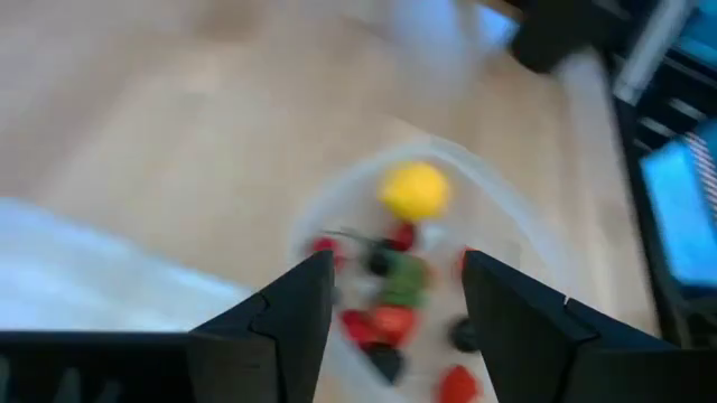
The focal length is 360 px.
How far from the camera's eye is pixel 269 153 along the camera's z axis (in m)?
0.28

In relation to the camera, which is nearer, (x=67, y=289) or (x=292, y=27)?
(x=67, y=289)

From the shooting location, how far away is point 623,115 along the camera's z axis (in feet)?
1.56

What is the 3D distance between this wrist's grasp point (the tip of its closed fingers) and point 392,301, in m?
0.11

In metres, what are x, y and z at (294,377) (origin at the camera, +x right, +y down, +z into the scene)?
(-0.013, 0.032, 0.068)

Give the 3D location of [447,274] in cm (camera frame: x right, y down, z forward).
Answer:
(6.4, 5.2, 27.1)

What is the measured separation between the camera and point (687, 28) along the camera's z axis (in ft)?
1.48

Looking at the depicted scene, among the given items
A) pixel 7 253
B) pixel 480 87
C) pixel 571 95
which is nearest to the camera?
pixel 7 253

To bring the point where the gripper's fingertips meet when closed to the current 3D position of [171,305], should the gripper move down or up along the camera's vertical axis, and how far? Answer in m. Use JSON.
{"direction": "down", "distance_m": 0.029}

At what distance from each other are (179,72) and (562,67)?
468mm

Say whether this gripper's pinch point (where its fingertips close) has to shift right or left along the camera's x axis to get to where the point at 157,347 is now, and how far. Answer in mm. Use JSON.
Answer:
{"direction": "left", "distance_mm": 30}

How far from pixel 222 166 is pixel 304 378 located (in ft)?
0.70

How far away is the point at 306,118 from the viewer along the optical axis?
1.002 feet

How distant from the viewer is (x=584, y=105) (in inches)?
18.02

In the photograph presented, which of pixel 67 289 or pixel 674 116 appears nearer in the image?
pixel 67 289

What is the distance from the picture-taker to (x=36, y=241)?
16.0cm

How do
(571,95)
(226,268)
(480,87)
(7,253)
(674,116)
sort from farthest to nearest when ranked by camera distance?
1. (674,116)
2. (571,95)
3. (480,87)
4. (226,268)
5. (7,253)

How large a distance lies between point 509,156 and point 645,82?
0.942 feet

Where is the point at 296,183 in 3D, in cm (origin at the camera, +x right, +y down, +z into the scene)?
(-4.9, -1.7, 27.2)

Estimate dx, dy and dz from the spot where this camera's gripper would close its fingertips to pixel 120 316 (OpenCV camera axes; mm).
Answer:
(-120, 31, 54)

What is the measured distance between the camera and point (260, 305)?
2.77 inches

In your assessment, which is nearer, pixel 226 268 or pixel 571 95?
pixel 226 268

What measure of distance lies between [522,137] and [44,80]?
0.41m

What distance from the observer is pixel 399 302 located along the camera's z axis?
21.7cm

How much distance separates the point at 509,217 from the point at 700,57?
1.262 feet

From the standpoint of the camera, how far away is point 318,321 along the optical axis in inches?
3.35

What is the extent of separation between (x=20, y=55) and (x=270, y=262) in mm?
227
